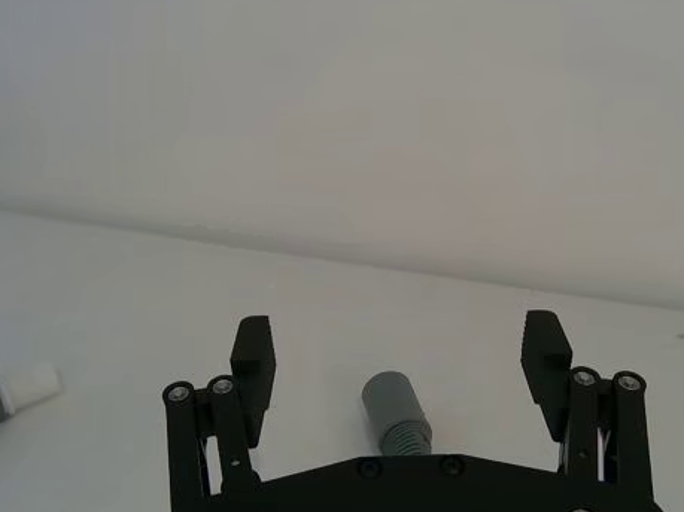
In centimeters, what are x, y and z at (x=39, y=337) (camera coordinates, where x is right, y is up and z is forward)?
(-20.1, -5.4, 40.0)

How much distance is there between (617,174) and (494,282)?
122 millimetres

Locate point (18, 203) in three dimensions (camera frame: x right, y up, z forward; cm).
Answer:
(-28.9, 4.7, 53.9)

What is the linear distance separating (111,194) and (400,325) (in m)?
0.28

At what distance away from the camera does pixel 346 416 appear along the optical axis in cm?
34.3

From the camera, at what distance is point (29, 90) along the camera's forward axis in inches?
18.71

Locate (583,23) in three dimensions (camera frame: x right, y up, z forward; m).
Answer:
(0.148, 0.143, 0.351)

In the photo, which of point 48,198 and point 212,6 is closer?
point 212,6

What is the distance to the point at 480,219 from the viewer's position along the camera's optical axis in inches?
17.17

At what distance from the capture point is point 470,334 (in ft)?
1.33

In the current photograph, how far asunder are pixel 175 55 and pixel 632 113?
321mm

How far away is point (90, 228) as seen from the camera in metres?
0.51

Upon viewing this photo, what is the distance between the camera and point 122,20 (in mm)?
429

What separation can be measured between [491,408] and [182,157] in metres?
0.31

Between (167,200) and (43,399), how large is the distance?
0.664 ft

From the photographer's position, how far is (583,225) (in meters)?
0.42

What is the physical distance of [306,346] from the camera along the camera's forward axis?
15.61 inches

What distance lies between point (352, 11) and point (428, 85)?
69 mm

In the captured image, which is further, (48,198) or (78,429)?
(48,198)

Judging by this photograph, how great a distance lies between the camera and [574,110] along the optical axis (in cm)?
38.0

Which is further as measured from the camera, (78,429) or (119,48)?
(119,48)
